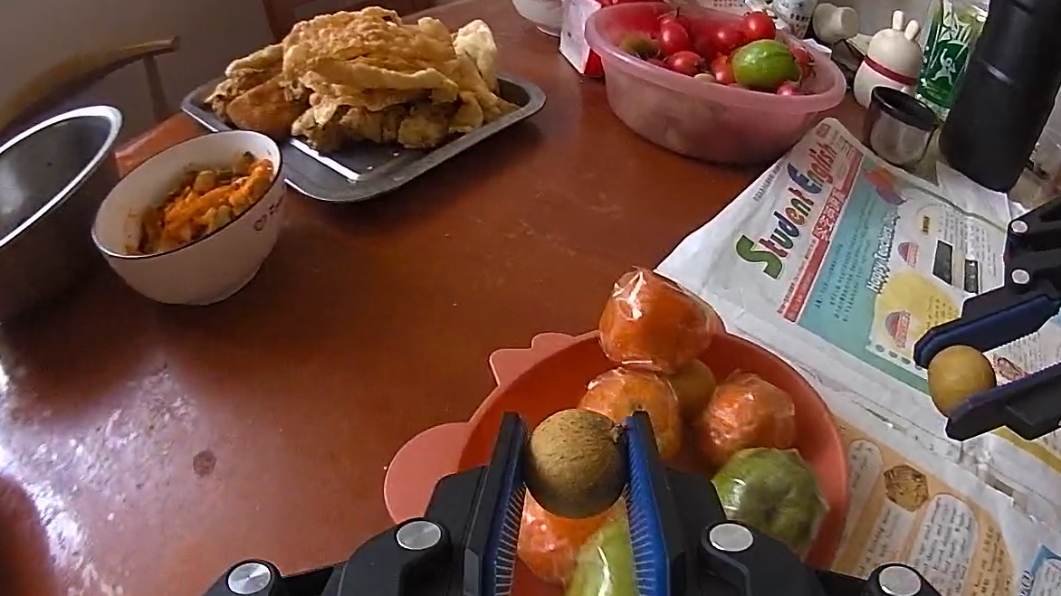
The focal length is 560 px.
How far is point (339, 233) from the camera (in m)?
0.304
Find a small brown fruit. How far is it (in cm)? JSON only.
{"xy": [574, 458], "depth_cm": 10.6}
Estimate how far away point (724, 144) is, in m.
0.373
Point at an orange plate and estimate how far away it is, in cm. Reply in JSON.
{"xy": [554, 380], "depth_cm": 21.9}
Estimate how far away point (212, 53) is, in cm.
89.7
